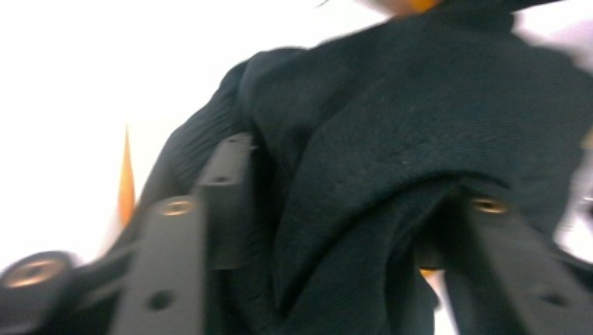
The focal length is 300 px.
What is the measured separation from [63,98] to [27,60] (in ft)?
0.247

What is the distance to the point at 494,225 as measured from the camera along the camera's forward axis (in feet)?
0.239

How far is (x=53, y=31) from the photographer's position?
0.951ft

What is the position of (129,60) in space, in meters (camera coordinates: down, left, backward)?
(-0.094, 0.146, -0.265)

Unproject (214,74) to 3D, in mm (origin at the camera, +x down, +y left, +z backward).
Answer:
(-79, 69, -258)

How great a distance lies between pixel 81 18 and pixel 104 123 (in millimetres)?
174

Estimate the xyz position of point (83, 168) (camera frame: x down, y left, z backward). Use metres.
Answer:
(0.001, 0.132, -0.188)

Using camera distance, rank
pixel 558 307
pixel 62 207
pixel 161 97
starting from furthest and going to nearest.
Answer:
pixel 161 97
pixel 62 207
pixel 558 307

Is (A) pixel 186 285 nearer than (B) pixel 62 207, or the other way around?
(A) pixel 186 285

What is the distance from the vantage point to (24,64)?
0.257 metres

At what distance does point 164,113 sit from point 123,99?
0.039m

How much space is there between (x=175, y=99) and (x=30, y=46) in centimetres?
16.5

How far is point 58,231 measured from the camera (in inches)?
6.33

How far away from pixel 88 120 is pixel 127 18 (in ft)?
0.516

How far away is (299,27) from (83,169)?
0.241 m

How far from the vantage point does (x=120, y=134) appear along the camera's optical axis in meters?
0.207

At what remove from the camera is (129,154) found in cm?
19.6

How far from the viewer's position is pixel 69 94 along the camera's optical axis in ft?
0.763

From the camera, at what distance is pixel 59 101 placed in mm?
227

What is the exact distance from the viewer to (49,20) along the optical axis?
302mm

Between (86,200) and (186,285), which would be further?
(86,200)

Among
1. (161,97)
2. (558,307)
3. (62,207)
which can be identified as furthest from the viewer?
(161,97)

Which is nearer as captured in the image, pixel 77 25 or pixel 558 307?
pixel 558 307
